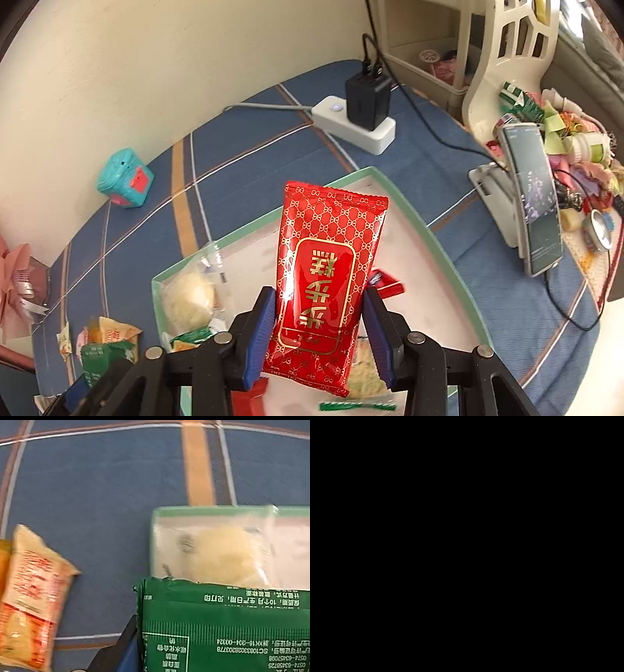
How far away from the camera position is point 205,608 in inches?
3.87

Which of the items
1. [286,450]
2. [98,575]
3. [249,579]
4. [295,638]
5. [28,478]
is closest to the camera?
[295,638]

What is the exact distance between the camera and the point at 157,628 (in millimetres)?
99

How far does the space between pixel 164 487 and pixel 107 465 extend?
6.7cm

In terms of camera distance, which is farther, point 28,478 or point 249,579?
point 28,478

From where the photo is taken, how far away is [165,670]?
0.313 ft

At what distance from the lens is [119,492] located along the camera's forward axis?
28.1 cm

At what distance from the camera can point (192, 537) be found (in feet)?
0.706

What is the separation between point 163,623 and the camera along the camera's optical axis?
0.325ft

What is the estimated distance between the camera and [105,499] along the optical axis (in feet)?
0.911

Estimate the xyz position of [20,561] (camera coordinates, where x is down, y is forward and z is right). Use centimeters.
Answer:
(1.1, 20.5, -10.5)

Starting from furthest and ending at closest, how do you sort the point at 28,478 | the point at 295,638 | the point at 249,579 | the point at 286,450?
the point at 286,450
the point at 28,478
the point at 249,579
the point at 295,638

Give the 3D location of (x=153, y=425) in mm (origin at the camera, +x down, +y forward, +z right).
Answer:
(-140, 319, -6)

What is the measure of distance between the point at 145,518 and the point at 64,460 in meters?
0.118

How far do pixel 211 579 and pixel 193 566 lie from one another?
1.6 cm

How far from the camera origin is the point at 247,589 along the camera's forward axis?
0.099 metres

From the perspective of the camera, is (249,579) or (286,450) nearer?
(249,579)

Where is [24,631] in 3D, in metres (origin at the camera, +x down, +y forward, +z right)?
(0.061, 0.193, -0.100)

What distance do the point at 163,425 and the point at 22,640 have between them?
266mm

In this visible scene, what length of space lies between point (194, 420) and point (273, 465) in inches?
4.30

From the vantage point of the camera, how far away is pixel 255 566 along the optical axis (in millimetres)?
207

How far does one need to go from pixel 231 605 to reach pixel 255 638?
15mm

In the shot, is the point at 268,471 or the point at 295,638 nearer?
the point at 295,638
